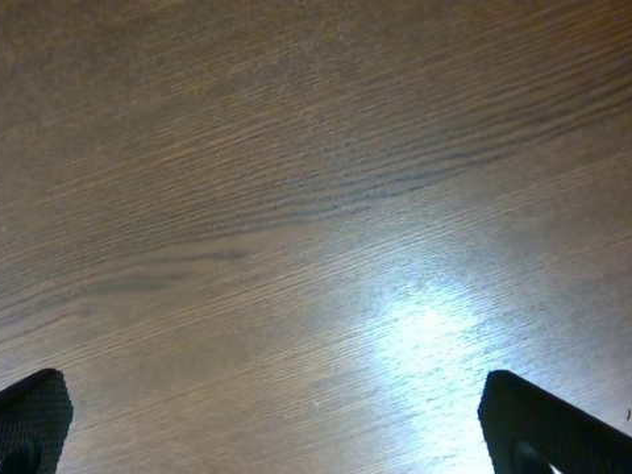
Determine the distance from point (235, 333) to point (285, 108). In mm, please. Roughly is fine. -> 137
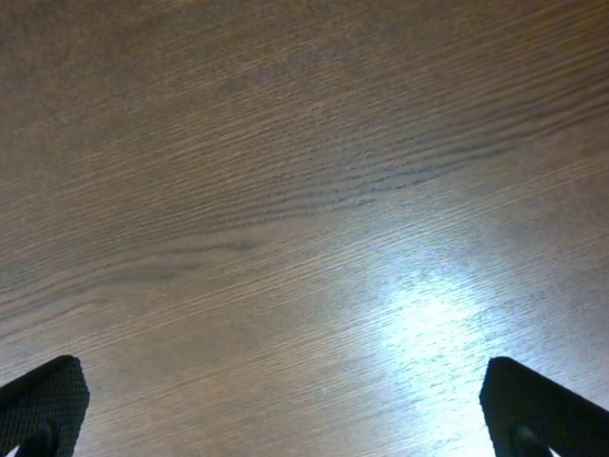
Determine the distance from point (163, 335) to point (22, 337). In mm, please. Roughly is fine. -> 86
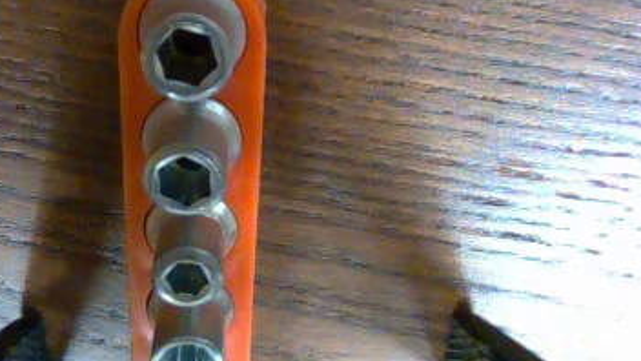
Determine the distance from point (499, 210) to point (559, 108). In mm, please. Roughly is fine. -> 17
